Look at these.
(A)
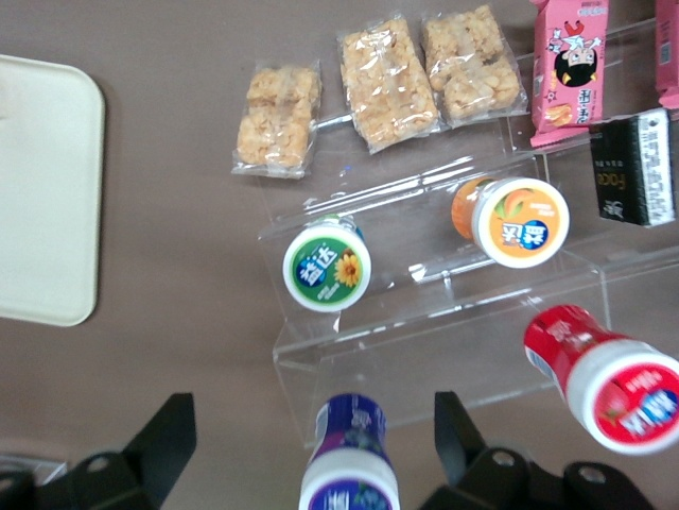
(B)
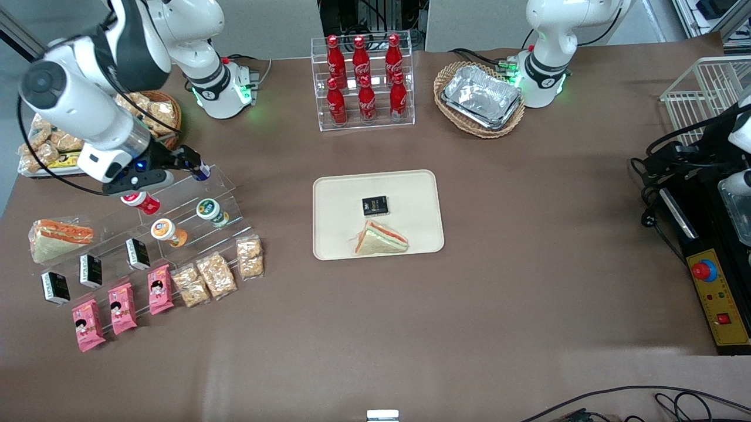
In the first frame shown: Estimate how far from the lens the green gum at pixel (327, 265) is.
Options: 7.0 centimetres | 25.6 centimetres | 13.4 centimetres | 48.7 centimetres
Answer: 25.6 centimetres
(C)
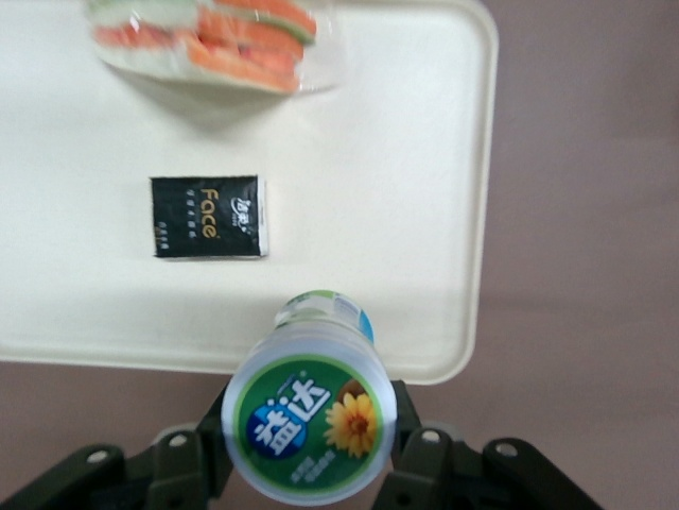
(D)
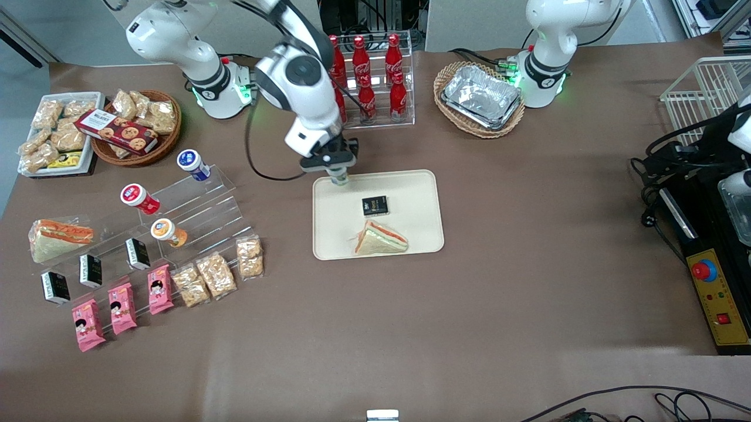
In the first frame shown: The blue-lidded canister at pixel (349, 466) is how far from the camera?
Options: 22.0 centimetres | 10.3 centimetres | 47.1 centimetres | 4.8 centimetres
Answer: 22.0 centimetres
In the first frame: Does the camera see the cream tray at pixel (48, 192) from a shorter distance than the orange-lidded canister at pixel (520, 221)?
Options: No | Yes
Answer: No
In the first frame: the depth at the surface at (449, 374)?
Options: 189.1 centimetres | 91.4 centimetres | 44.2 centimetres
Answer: 44.2 centimetres
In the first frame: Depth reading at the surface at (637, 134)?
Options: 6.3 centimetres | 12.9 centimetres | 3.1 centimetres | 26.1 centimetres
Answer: 26.1 centimetres
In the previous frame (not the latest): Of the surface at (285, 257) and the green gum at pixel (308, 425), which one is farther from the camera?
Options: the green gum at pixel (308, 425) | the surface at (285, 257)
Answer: the surface at (285, 257)
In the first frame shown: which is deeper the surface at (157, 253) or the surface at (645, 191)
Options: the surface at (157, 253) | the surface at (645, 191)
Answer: the surface at (157, 253)
